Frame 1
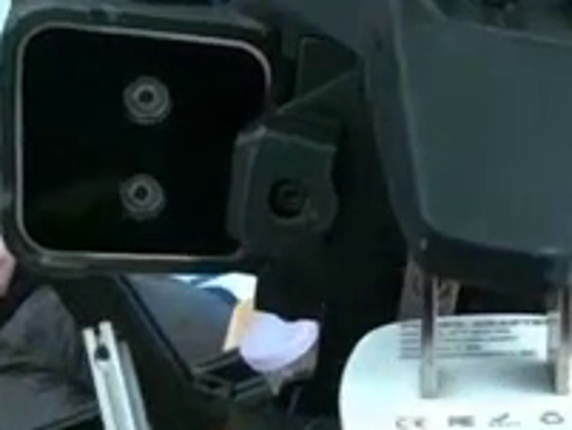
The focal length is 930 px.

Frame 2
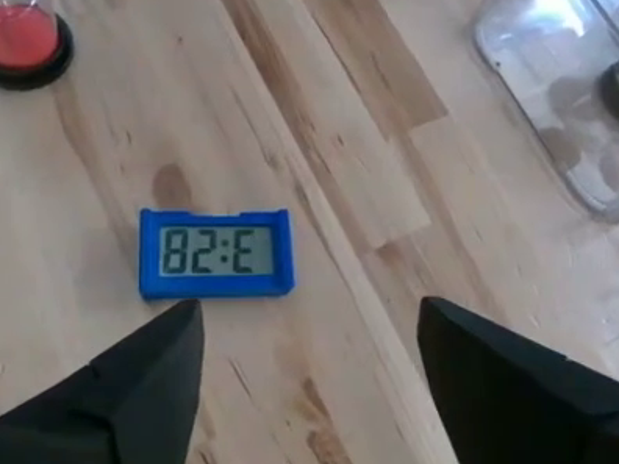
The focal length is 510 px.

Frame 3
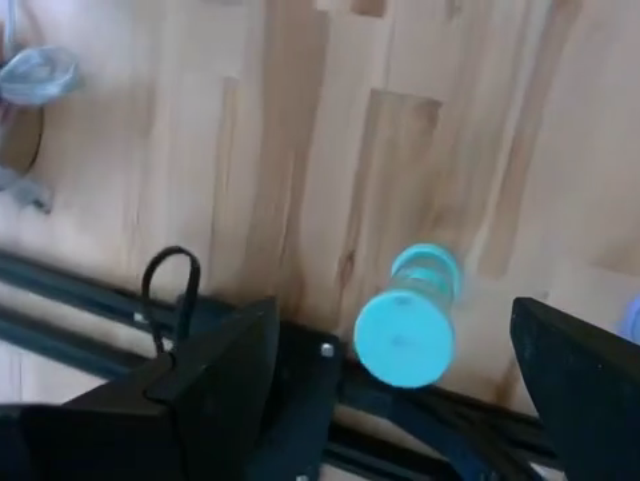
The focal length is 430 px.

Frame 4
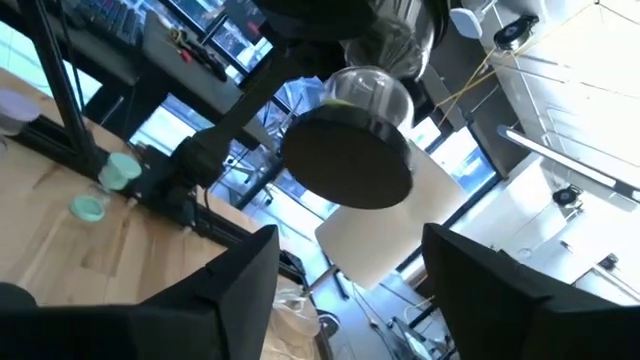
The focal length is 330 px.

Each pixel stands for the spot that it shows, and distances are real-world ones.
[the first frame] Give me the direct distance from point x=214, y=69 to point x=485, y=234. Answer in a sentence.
In the real scene, point x=214, y=69 and point x=485, y=234 are separated by 9.8 centimeters, point to point.

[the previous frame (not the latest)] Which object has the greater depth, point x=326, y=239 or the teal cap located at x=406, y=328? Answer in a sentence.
When point x=326, y=239 and the teal cap located at x=406, y=328 are compared by camera distance, the farther is point x=326, y=239.

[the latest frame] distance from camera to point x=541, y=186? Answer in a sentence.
Point x=541, y=186 sits 406.8 centimeters from the camera.

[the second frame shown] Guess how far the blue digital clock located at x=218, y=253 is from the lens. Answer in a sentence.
The camera depth at the blue digital clock located at x=218, y=253 is 20.6 centimeters.

